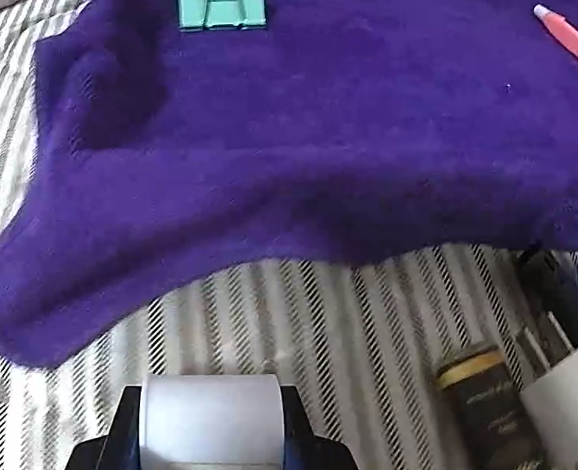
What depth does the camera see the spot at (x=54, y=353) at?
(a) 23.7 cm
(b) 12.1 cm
b

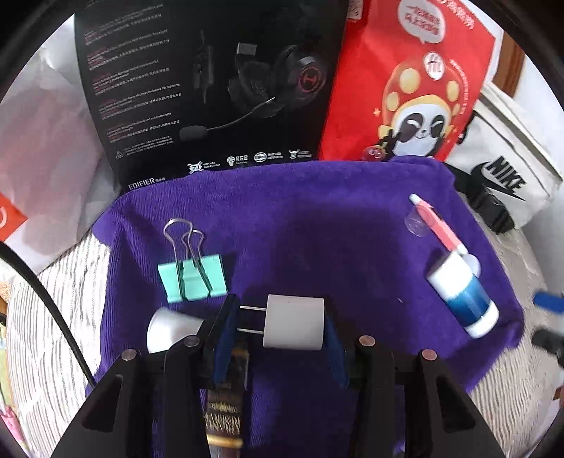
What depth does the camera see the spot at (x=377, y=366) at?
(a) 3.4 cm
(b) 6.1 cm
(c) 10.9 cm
b

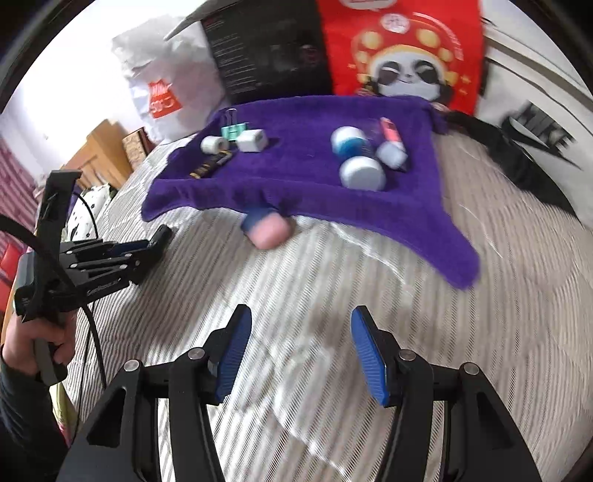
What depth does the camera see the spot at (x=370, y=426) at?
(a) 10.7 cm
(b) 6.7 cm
a

